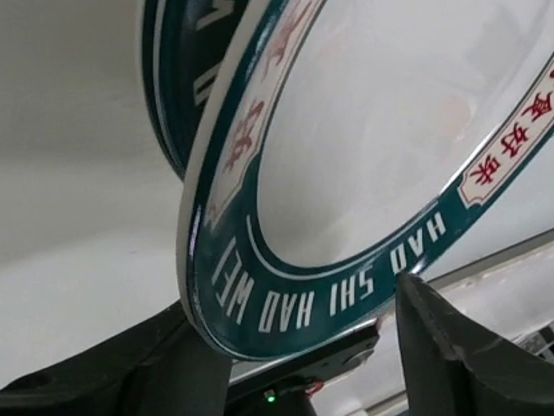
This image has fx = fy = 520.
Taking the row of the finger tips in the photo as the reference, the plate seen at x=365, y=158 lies above it.
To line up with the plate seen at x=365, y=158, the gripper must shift right.
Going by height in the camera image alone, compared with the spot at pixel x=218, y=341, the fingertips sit higher.
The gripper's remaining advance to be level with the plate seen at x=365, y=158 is 51 millimetres.
